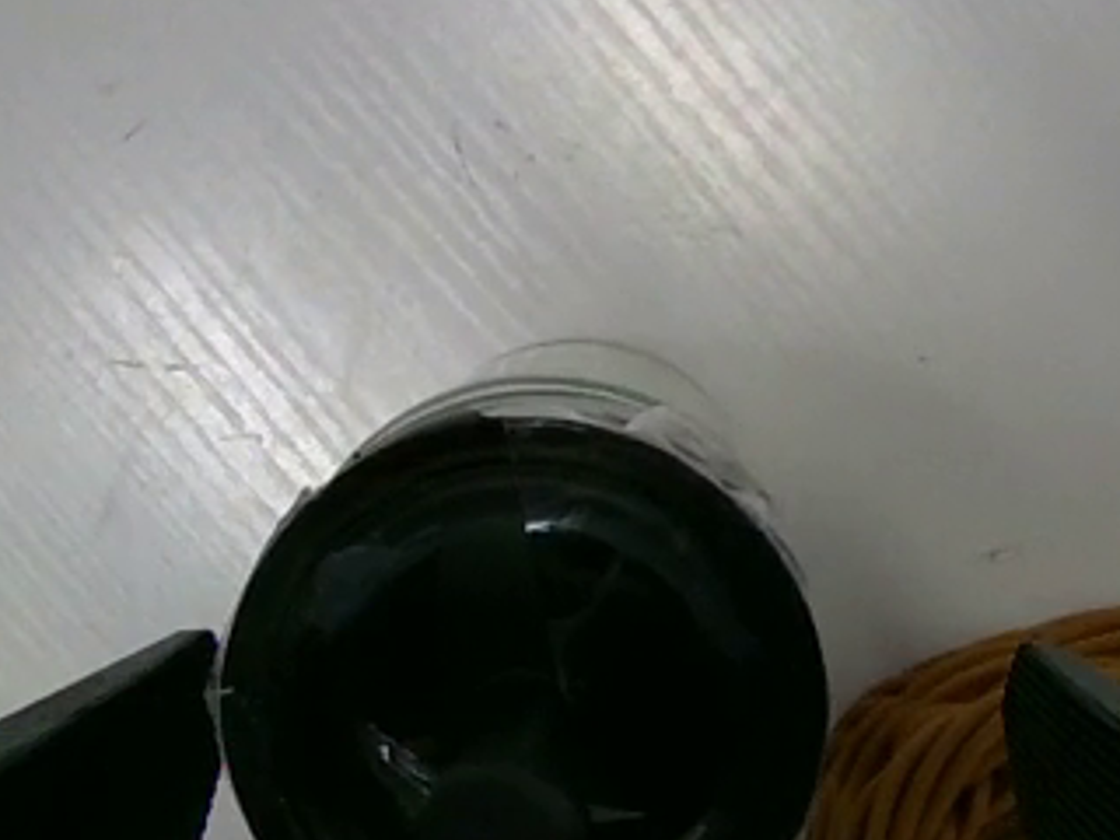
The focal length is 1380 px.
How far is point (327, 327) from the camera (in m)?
0.235
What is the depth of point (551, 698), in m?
0.130
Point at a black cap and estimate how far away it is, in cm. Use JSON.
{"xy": [523, 701], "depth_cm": 13.0}
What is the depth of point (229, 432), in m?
0.238
